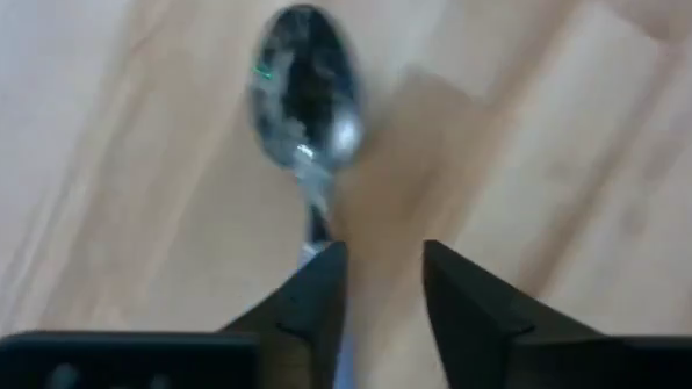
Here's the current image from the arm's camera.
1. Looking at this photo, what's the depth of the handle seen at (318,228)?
5.0 in
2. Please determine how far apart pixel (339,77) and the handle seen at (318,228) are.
1.9 in
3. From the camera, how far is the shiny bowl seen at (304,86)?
4.1 in
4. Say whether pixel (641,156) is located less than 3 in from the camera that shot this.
no
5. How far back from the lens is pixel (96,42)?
4.7 in
